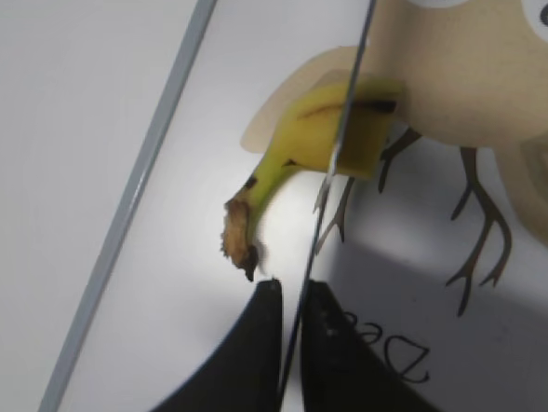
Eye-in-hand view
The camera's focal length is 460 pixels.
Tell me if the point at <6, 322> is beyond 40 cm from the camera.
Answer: no
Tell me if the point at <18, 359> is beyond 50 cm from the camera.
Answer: no
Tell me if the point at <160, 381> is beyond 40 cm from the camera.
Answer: no
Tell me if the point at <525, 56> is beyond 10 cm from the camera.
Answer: yes
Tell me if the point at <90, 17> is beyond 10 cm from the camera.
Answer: yes
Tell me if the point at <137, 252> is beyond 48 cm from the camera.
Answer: no
